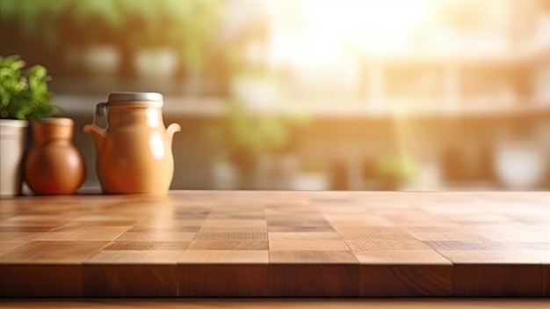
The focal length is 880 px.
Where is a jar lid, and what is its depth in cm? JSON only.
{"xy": [134, 97], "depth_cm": 155.9}
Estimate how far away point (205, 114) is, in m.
1.741
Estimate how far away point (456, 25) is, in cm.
176.4
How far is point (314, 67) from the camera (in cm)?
175.5
